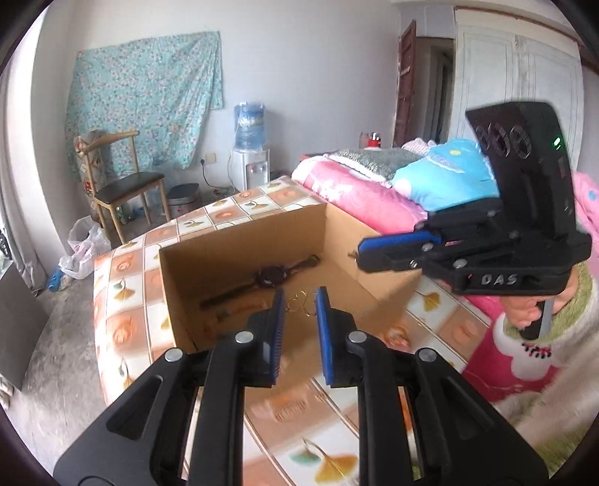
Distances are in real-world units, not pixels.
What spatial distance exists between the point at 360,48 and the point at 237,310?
2893mm

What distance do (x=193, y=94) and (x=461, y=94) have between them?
8.995ft

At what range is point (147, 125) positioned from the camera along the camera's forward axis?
4.334 feet

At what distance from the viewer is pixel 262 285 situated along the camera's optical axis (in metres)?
0.384

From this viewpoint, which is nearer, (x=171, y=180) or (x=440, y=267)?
(x=440, y=267)

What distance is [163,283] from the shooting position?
0.740 ft

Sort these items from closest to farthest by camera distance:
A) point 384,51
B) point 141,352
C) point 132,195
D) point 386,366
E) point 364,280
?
point 386,366 → point 141,352 → point 364,280 → point 132,195 → point 384,51

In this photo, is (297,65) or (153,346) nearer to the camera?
(153,346)

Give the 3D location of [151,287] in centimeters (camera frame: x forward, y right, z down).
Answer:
(36.5, -28.7, 9.5)

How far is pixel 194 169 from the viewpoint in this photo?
5.729 feet

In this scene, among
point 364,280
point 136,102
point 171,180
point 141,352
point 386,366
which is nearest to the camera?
point 386,366

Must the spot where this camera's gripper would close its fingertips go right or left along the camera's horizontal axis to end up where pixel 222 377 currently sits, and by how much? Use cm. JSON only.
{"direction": "left", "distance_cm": 2.4}

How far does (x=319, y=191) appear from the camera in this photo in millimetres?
776

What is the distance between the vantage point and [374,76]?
2.209m

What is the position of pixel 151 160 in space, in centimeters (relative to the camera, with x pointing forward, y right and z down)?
(147.4, -119.2, -61.8)

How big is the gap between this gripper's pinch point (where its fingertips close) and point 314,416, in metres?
0.193

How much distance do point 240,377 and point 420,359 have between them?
0.203 feet

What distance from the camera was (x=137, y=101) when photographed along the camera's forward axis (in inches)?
46.08

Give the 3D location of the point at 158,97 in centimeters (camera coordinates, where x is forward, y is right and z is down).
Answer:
(125.4, -108.6, -107.7)

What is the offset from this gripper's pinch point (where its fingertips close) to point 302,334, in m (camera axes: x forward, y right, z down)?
(0.181, 0.002, 0.105)

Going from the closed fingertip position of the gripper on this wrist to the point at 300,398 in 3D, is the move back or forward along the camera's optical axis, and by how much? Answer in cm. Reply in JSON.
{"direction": "forward", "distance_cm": 10.0}

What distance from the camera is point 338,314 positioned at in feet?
0.321

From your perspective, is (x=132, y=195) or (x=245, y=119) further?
(x=245, y=119)

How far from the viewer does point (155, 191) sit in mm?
1468

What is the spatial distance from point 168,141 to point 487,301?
205.2cm

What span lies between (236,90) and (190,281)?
185.4cm

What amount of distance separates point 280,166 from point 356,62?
1546 mm
